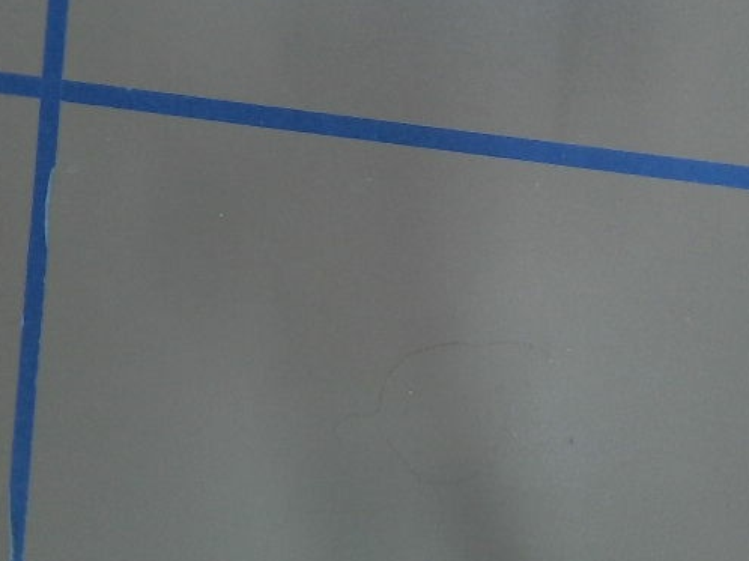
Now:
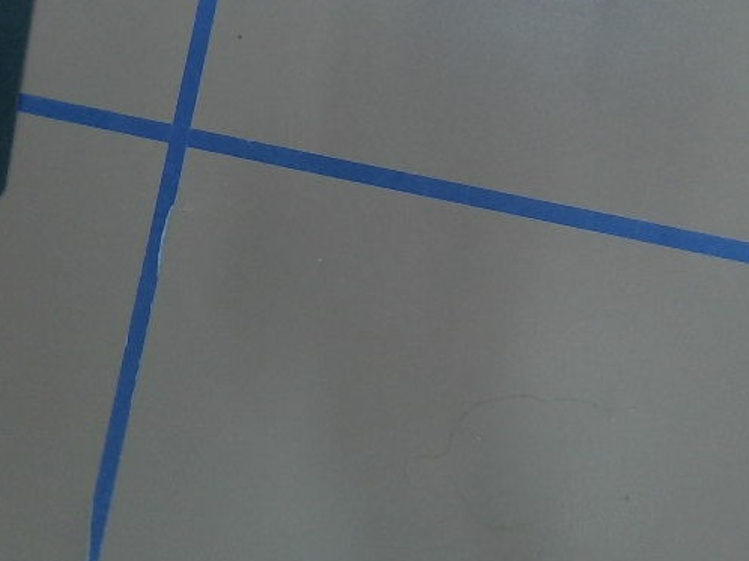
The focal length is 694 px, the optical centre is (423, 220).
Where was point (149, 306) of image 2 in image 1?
[42, 281]
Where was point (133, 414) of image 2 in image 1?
[39, 398]
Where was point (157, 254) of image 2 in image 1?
[43, 224]
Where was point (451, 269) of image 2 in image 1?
[369, 214]
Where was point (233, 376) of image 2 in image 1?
[143, 349]
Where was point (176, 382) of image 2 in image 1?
[82, 361]
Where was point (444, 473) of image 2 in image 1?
[379, 430]
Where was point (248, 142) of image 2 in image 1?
[130, 90]
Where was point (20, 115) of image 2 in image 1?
out of view
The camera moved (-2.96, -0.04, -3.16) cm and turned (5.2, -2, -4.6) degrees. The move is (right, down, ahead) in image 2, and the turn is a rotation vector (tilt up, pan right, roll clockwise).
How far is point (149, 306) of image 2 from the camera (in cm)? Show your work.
Same point in image 1: (42, 281)
Lens distortion: small
Without the rotation = (42, 281) rotated by (-5.2, 2, 4.6) degrees = (63, 314)
Parallax in x = 63 - 149 = -86 px
Pixels from centre = 63 - 423 = -360 px
Depth = (focal length × move right - pixels from centre × move ahead) / parallax = (694 × (-2.96) - (-360) × (-3.16)) / (-86) = (-2054.24 - 1137.6) / (-86) = -3191.84 / (-86) = 37.1 cm
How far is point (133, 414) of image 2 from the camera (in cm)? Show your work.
Same point in image 1: (39, 398)
Lens distortion: small
Without the rotation = (39, 398) rotated by (-5.2, 2, 4.6) degrees = (45, 432)
Parallax in x = 45 - 133 = -88 px
Pixels from centre = 45 - 423 = -378 px
Depth = (focal length × move right - pixels from centre × move ahead) / parallax = (694 × (-2.96) - (-378) × (-3.16)) / (-88) = (-2054.24 - 1194.48) / (-88) = -3248.72 / (-88) = 36.9 cm
